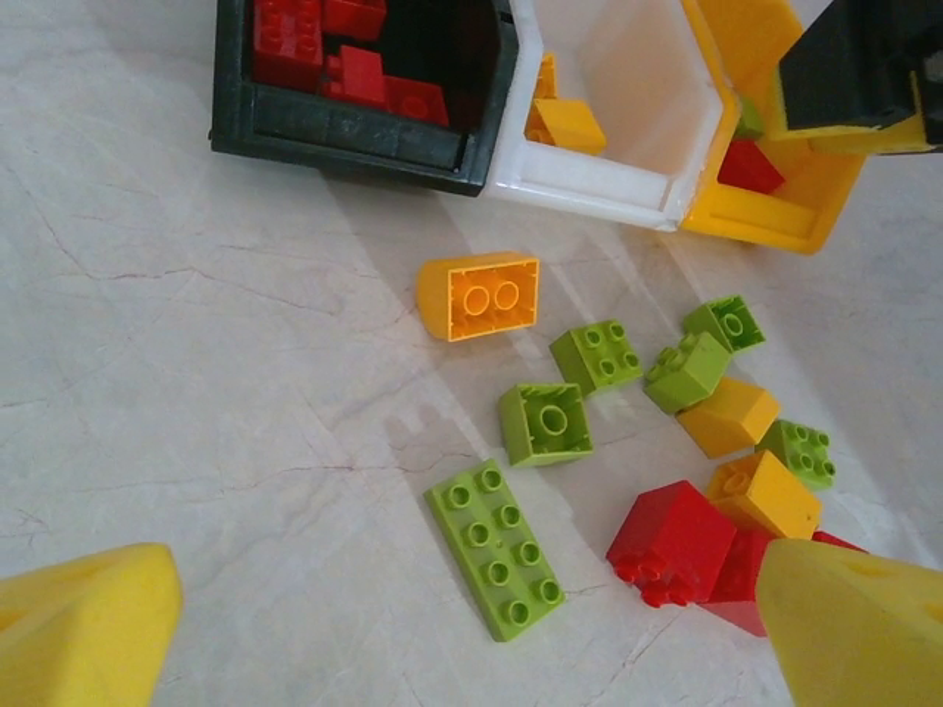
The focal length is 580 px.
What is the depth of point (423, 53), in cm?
31.1
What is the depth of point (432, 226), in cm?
29.1
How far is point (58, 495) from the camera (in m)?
0.183
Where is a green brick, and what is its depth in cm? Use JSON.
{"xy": [495, 551], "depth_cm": 22.4}
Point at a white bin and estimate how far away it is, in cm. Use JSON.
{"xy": [629, 59], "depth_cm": 33.7}
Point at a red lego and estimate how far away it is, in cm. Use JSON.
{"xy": [669, 548], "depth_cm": 23.0}
